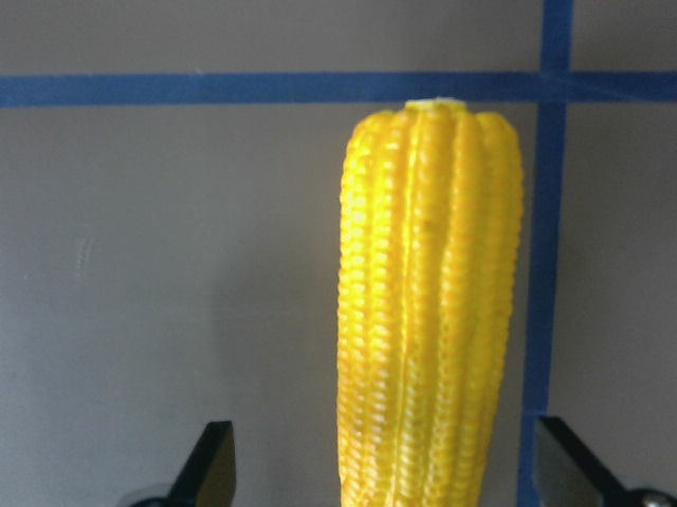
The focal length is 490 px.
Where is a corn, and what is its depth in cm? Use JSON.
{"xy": [431, 184], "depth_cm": 13.0}
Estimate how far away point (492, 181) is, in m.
0.131
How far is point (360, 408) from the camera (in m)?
0.148
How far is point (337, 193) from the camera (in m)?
0.177
